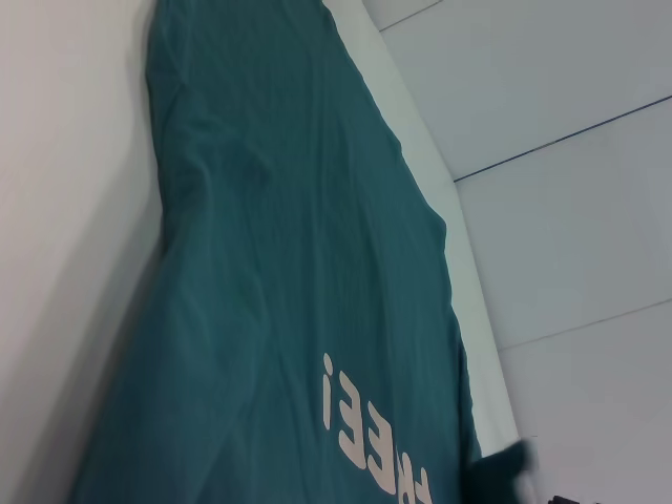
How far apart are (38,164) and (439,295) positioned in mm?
594

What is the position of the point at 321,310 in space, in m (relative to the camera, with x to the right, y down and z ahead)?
(-0.004, 0.034, 0.397)

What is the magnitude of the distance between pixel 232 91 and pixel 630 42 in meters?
0.919

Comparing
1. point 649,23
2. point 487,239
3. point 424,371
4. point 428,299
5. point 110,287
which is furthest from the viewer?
point 487,239

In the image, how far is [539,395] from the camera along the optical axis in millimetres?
1019

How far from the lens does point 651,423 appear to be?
0.926m

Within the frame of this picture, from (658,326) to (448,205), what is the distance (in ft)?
1.236

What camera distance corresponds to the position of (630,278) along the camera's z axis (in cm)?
104.8

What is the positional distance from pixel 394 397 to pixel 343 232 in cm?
13.0

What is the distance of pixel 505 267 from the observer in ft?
3.808

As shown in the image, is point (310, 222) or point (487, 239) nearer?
point (310, 222)

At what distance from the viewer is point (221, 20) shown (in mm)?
405

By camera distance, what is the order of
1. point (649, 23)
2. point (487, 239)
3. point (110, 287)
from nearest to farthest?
point (110, 287), point (649, 23), point (487, 239)

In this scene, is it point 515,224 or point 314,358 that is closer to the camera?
point 314,358

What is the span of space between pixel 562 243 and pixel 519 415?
1.046 ft

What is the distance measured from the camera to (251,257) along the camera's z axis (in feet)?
1.062

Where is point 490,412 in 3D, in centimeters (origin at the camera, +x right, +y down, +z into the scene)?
(20.6, 19.9, 82.0)

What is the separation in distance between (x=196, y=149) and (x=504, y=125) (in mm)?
1001

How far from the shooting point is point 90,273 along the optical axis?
0.219 meters

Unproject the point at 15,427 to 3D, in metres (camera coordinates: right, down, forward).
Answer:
(-0.084, 0.046, 0.172)

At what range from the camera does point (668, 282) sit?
101.7cm

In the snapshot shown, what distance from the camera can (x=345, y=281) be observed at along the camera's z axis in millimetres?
459

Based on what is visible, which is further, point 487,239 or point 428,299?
point 487,239
